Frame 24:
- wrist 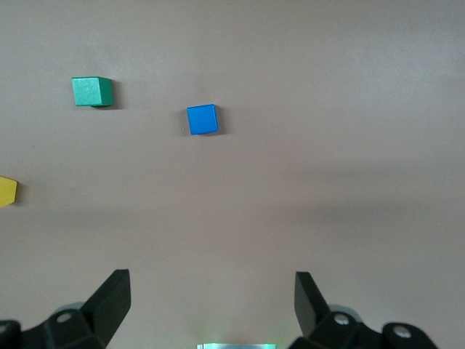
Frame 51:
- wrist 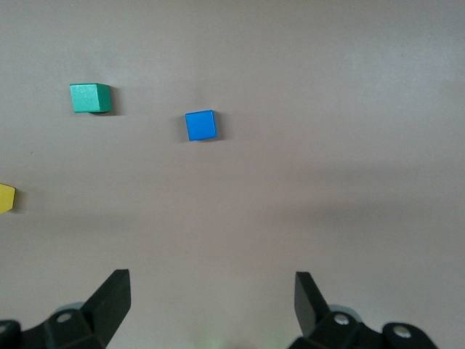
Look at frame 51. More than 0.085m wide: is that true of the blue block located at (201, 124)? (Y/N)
N

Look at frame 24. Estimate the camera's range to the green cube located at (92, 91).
about 0.494m

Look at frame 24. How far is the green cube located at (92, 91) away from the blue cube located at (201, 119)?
about 0.200m

